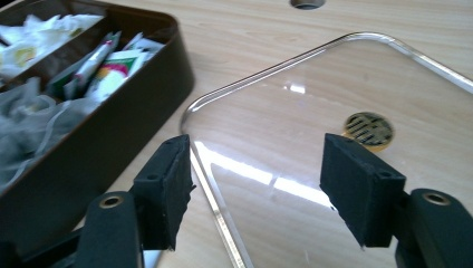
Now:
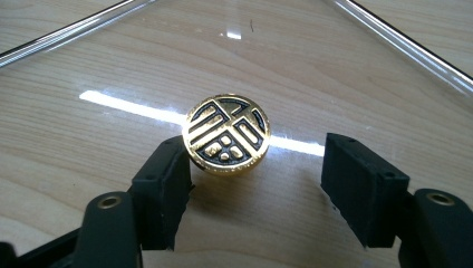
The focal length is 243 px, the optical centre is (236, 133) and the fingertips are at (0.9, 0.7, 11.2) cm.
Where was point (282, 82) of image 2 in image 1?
[390, 112]
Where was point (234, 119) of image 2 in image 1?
[372, 124]
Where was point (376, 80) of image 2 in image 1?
[460, 115]
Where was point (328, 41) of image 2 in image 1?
[421, 89]
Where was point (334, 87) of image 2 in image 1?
[427, 117]
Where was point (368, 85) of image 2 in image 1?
[454, 118]
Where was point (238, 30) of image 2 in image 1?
[356, 80]
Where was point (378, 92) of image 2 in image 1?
[462, 122]
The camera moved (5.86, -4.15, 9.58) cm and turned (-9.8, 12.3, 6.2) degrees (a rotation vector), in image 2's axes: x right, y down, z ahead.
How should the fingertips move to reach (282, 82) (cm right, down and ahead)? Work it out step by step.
Match in image 1: (390, 112)
Lens distortion: small
Without the rotation = (390, 112) rotated by (9.8, -12.3, -6.2) degrees = (323, 60)
Disparity in x = 323 − 282 = 41 px
Pixels from centre = 323 − 236 = 87 px
Depth = (focal length × move right − pixels from centre × move ahead) ÷ disparity = (243 × 5.86 − 87 × 9.58) ÷ 41 = (1423.98 − 833.46) ÷ 41 = 590.52 ÷ 41 = 14.4 cm
Right of the camera = (x − centre x) × depth ÷ focal length = (282 − 236) × 14.4 ÷ 243 = 2.7 cm
Down from the camera = (y − centre y) × depth ÷ focal length = (82 − 133) × 14.4 ÷ 243 = -3.0 cm
From the fingertips = (right, down, depth) − fingertips = (2.7, -3.0, 14.4) − (0.9, 0.7, 11.2) = (1.8, -3.7, 3.2) cm
Between the fingers? no
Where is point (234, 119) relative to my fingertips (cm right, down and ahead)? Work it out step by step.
Match in image 1: (372, 124)
Lens distortion: small
Without the rotation = (372, 124) rotated by (9.8, -12.3, -6.2) degrees = (309, 73)
Disparity in x = 309 − 234 = 75 px
Pixels from centre = 309 − 236 = 73 px
Depth = (focal length × move right − pixels from centre × move ahead) ÷ disparity = (243 × 5.86 − 73 × 9.58) ÷ 75 = (1423.98 − 699.34) ÷ 75 = 724.64 ÷ 75 = 9.7 cm
Right of the camera = (x − centre x) × depth ÷ focal length = (234 − 236) × 9.7 ÷ 243 = -0.1 cm
Down from the camera = (y − centre y) × depth ÷ focal length = (119 − 133) × 9.7 ÷ 243 = -0.6 cm
From the fingertips = (right, down, depth) − fingertips = (-0.1, -0.6, 9.7) − (0.9, 0.7, 11.2) = (-1.0, -1.3, -1.5) cm
Between the fingers? maybe
